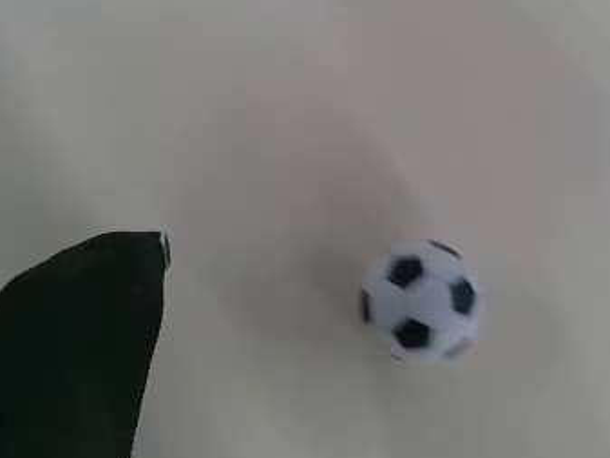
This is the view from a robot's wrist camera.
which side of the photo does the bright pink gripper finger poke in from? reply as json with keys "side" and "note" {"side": "left", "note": "the finger is black or very dark, not bright pink"}
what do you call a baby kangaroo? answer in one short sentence a baby kangaroo is called a joey.
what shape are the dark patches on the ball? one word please pentagons
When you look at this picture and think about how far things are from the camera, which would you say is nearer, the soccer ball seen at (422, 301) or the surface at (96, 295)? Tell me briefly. The surface at (96, 295), by the look of it.
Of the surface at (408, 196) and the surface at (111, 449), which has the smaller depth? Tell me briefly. The surface at (111, 449), I think.
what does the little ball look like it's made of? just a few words probably plastic or foam
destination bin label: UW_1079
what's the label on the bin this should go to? the destination bin label is UW_1079.
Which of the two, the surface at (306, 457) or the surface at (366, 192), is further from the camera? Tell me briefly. I'd go with the surface at (366, 192).
